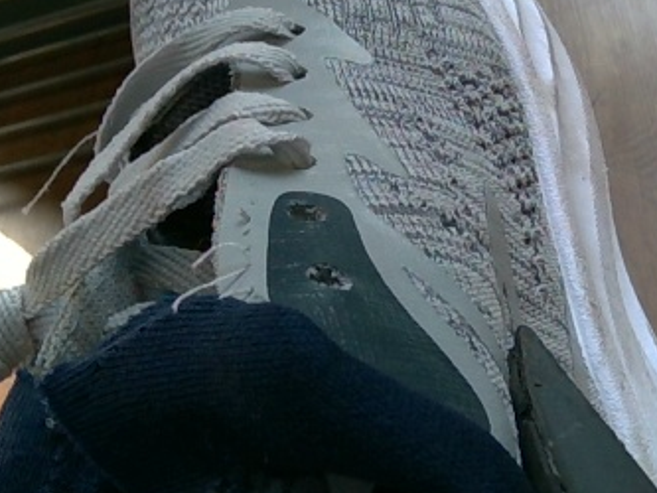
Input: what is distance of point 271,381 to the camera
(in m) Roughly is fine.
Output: 0.07m.
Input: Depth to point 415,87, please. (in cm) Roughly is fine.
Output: 13cm.
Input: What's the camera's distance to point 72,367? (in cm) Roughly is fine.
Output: 8cm.
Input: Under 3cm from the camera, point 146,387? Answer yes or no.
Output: No.
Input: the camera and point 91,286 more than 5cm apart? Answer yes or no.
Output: Yes.
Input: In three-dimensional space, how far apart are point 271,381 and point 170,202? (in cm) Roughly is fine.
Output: 4cm.
